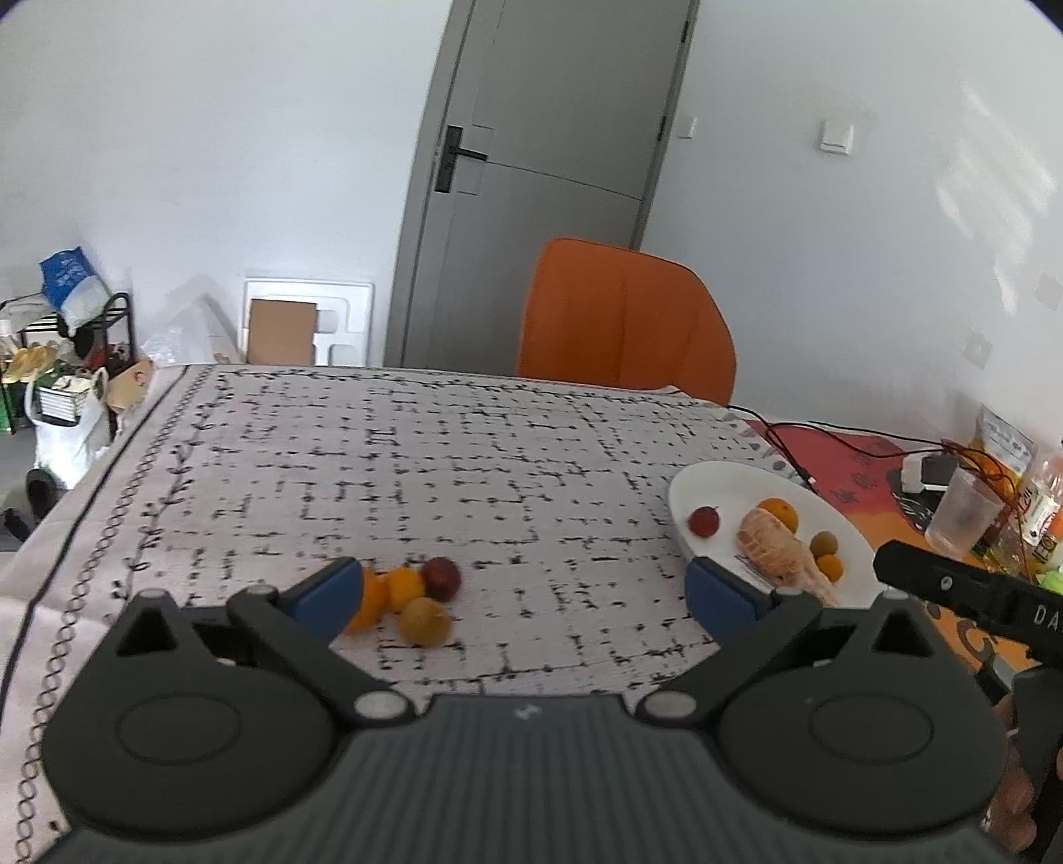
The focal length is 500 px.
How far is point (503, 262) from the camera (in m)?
1.70
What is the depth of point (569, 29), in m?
1.27
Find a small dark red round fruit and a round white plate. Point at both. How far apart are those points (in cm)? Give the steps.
Small dark red round fruit: at (440, 574), depth ~ 27.1 cm
Round white plate: at (732, 487), depth ~ 42.0 cm
Difference across the image ~ 23.8 cm
Depth difference = 42.0 - 27.1 = 14.9 cm
Total distance = sqrt(difference across the image**2 + depth difference**2) = sqrt(23.8**2 + 14.9**2) = 28.1 cm
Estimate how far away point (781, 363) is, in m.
1.15
